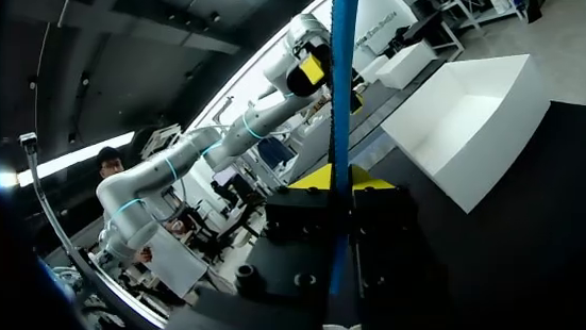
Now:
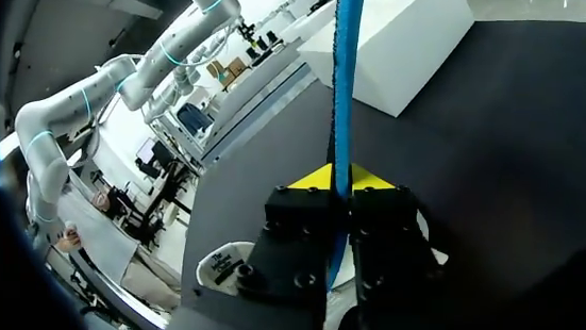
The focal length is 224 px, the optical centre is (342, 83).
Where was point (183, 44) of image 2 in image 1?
[266, 124]
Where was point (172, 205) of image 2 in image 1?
[246, 231]
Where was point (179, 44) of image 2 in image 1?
[262, 123]
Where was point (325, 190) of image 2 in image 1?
on the gripper
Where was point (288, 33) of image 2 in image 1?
[369, 74]
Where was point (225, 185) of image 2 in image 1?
hidden
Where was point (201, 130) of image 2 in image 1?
[282, 163]
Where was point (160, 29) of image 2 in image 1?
[238, 62]
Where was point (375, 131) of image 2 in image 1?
[449, 223]
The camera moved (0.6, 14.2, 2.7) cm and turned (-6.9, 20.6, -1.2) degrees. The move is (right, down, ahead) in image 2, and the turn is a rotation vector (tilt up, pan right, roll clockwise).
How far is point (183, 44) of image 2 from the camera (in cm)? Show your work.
Same point in image 1: (266, 124)
Lens distortion: too large to triangulate
Depth ≈ 47.7 cm
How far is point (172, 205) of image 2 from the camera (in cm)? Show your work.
Same point in image 1: (246, 231)
Lens distortion: too large to triangulate
Depth ≈ 169.5 cm
